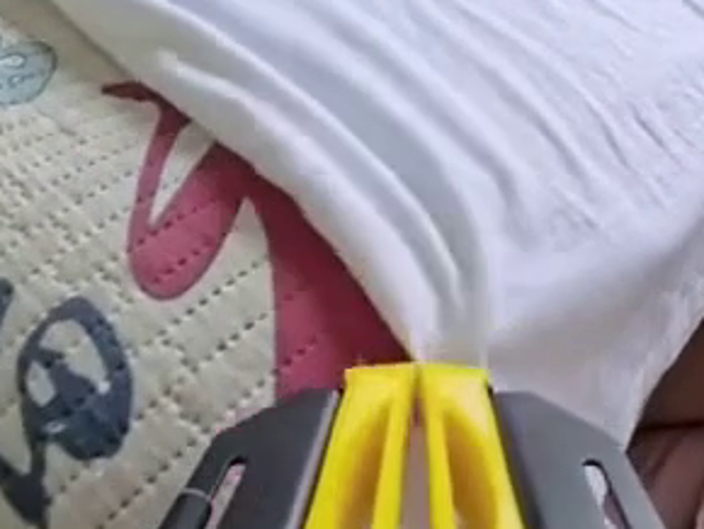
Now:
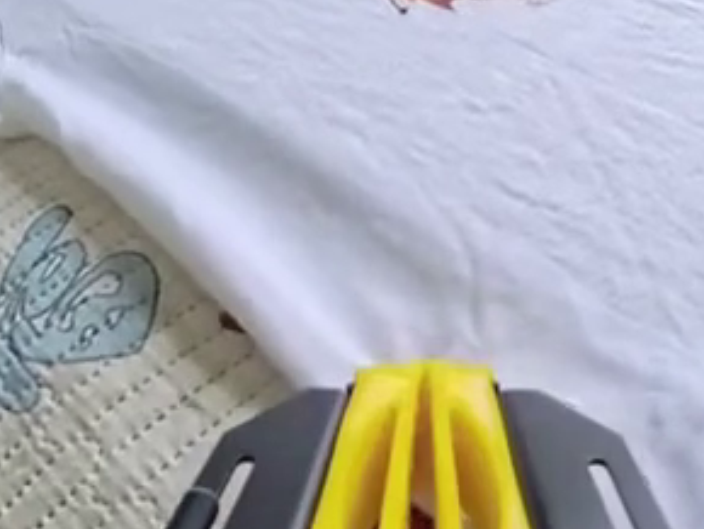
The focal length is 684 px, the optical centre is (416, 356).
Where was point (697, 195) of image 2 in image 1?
[500, 66]
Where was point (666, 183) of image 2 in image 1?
[475, 55]
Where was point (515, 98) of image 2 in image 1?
out of view
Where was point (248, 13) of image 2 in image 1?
out of view
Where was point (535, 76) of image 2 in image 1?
out of view
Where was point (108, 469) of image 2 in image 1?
out of view
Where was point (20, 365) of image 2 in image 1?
out of view
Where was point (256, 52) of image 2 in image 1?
out of view
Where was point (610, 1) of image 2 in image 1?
out of view
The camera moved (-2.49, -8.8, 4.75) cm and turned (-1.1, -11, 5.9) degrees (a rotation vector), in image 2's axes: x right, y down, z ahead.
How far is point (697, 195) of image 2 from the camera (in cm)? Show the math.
In image 1: (500, 66)
Lens distortion: too large to triangulate
Depth by eye ~ 24.5 cm
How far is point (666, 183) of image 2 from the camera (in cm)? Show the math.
In image 1: (475, 55)
Lens distortion: too large to triangulate
Depth by eye ~ 24.8 cm
